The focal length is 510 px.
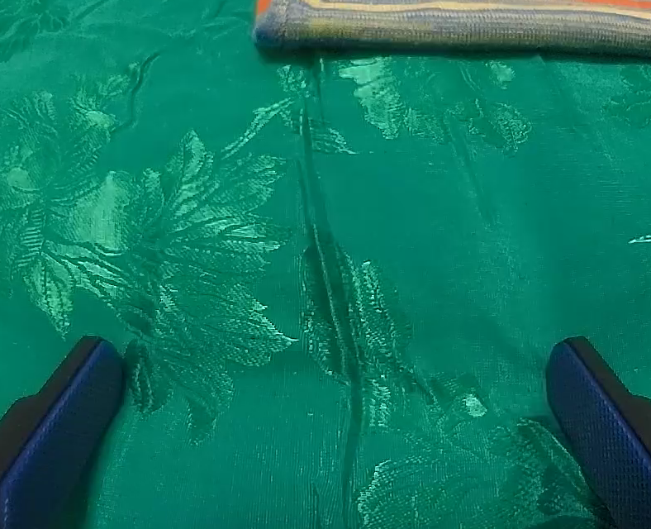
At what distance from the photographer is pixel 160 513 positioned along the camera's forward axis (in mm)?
89

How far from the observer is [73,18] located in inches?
7.11

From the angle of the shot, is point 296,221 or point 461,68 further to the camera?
point 461,68

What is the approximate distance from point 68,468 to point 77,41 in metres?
0.158

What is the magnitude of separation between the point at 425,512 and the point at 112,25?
193mm

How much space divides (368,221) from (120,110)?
87 mm

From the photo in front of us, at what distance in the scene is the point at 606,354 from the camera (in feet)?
0.325

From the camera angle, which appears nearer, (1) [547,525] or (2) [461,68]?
(1) [547,525]

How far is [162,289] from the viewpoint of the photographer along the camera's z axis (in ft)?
0.376

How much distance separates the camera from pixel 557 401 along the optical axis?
9.4cm

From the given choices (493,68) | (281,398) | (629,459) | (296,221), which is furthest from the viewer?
(493,68)

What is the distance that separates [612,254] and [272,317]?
82 mm

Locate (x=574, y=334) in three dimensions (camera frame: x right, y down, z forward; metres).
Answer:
(0.054, 0.017, 0.102)

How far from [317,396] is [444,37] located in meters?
0.118

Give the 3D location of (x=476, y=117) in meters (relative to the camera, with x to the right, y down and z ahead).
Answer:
(0.043, -0.041, 0.137)

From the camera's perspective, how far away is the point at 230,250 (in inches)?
4.68

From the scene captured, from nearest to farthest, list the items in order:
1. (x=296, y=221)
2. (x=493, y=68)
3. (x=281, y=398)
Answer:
(x=281, y=398), (x=296, y=221), (x=493, y=68)

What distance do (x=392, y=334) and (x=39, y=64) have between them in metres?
0.162

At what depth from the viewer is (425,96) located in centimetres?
14.2

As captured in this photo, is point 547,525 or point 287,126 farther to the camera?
point 287,126

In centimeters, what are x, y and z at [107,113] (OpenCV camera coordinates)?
(-6.9, -4.6, 14.5)

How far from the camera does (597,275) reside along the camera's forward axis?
10.9 centimetres

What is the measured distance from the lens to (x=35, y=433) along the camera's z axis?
2.94 inches
